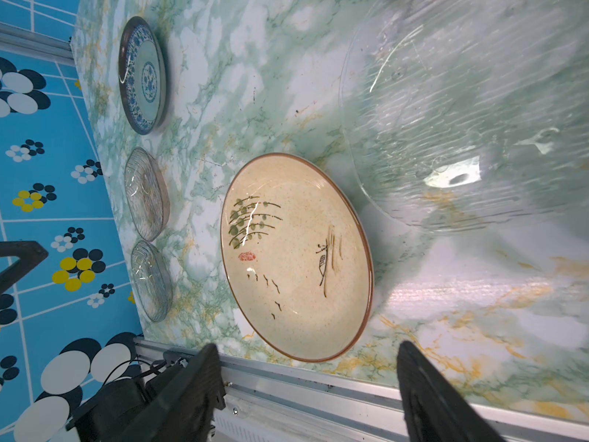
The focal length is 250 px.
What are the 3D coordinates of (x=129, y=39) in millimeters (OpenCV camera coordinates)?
(-254, -263, 389)

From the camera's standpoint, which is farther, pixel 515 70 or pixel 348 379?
pixel 348 379

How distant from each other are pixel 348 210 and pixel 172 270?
39.5 cm

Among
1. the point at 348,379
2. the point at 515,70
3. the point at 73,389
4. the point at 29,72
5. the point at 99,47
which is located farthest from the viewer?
the point at 29,72

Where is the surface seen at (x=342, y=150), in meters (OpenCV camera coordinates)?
(0.041, -0.055, 0.201)

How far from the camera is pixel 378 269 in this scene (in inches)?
7.80

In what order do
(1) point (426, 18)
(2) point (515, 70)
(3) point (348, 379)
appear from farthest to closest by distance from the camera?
(3) point (348, 379) > (1) point (426, 18) > (2) point (515, 70)

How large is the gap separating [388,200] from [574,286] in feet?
0.36

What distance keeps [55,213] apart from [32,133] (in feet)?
0.61

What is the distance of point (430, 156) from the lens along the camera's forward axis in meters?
0.16

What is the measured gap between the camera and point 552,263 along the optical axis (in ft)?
0.43

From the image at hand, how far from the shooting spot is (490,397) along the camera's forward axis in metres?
0.16

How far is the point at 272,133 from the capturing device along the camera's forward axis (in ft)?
0.82

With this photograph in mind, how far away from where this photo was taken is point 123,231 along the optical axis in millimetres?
596

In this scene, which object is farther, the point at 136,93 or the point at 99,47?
the point at 99,47

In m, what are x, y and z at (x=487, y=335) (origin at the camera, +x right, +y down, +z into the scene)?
(0.126, 0.070, 0.156)

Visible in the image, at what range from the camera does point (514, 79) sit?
0.13 m

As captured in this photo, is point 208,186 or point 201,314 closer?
point 208,186

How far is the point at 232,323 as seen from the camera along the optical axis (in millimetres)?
354

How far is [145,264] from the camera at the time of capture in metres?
0.52

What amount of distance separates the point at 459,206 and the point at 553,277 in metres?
0.06

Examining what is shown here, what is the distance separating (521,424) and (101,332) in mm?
792

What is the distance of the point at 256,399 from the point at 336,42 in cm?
40.0
